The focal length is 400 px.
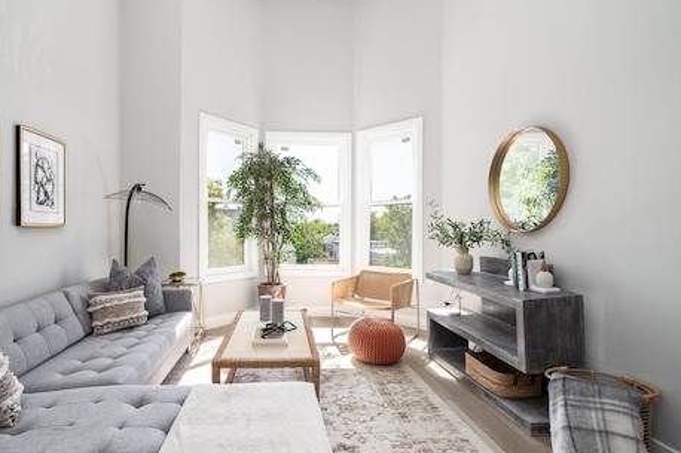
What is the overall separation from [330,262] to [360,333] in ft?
6.16

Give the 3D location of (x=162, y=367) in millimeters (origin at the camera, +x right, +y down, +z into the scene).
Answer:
(-1207, 956, 2543)

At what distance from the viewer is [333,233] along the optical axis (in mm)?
5259

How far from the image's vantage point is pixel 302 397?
68.6 inches

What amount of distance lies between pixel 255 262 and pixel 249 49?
2.68m

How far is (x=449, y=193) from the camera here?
440 centimetres

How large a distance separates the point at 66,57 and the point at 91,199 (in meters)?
1.23

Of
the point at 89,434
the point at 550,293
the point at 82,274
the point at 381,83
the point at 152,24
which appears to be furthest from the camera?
the point at 381,83

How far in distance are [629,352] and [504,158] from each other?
165 centimetres

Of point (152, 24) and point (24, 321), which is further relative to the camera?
point (152, 24)

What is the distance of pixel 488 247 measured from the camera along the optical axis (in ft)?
12.1

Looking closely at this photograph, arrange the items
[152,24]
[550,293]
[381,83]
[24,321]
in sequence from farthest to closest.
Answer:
1. [381,83]
2. [152,24]
3. [550,293]
4. [24,321]

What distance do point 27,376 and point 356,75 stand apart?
15.4ft

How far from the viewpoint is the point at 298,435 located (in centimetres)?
142

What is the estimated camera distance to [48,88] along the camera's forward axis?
9.23 feet

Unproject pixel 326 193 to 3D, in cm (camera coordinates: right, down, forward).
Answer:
(-22, -42, 526)

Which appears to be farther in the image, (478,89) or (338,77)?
(338,77)

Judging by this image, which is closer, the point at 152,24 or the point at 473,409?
the point at 473,409

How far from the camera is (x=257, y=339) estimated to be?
8.48 ft

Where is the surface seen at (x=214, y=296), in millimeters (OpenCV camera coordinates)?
(-1499, 828, 4533)

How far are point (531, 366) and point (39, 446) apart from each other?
8.17 feet

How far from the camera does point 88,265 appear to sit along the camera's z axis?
3.42 metres

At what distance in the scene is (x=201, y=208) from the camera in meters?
4.41
